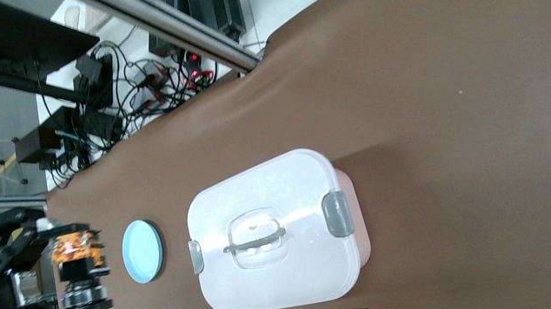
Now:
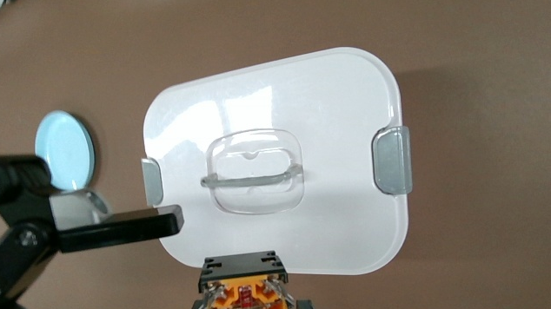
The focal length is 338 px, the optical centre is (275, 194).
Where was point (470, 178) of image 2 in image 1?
[421, 217]
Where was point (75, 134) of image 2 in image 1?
[148, 234]
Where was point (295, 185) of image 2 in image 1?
[283, 242]
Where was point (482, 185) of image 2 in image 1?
[431, 220]
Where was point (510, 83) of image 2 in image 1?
[428, 145]
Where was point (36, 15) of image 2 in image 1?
[121, 158]
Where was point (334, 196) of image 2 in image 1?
[307, 245]
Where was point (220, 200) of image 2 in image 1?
[240, 261]
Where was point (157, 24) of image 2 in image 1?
[195, 149]
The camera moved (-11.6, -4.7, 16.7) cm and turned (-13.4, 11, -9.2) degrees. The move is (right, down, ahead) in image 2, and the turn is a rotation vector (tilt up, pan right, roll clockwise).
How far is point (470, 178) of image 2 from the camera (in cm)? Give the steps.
In image 1: (421, 217)
Lens distortion: small
Without the rotation = (421, 217) rotated by (13.4, -11, 9.2) degrees = (351, 155)
Disparity in x = 351 - 470 = -119 px
Pixels from centre = 351 - 275 = 76 px
Depth = (focal length * move right - pixels from centre * move ahead) / disparity = (338 * (-11.6) - 76 * 16.7) / (-119) = (-3920.8 - 1269.2) / (-119) = -5190 / (-119) = 43.6 cm
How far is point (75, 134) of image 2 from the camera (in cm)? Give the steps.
In image 1: (148, 234)
Lens distortion: small
Without the rotation = (148, 234) rotated by (13.4, -11, 9.2) degrees = (67, 126)
Disparity in x = 67 - 75 = -8 px, too small to triangulate
Depth by eye ~ 71.8 cm
